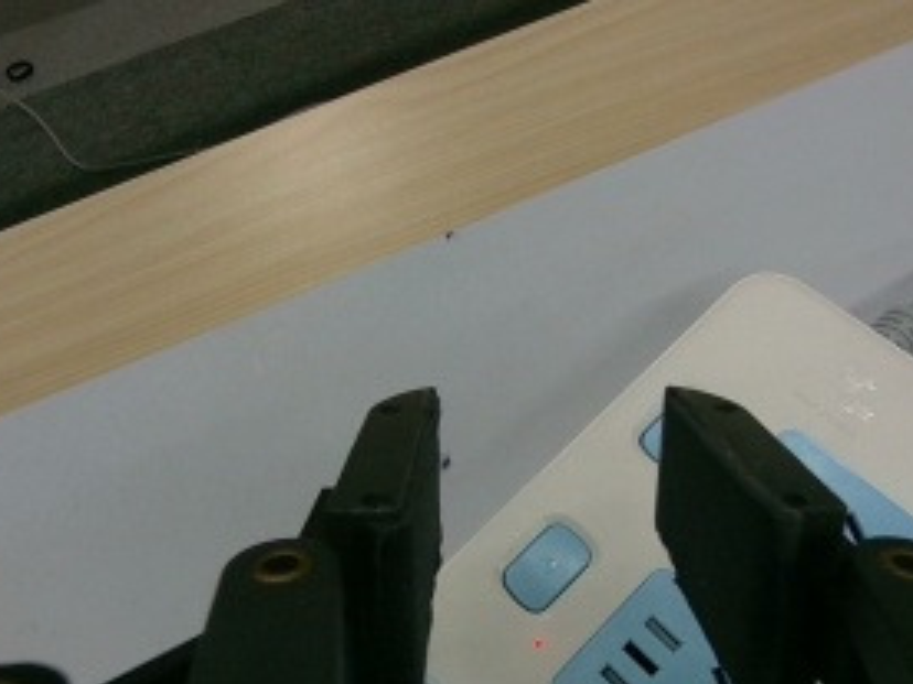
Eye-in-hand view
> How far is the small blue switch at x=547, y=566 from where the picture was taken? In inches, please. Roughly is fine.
6 inches.
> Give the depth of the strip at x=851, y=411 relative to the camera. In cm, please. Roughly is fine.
Approximately 15 centimeters.
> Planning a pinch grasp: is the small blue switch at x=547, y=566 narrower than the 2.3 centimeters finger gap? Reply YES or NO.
YES
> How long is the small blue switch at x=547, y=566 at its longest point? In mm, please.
19 millimeters, roughly.
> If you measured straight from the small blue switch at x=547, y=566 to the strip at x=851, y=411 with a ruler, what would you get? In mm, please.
The distance is about 74 millimeters.
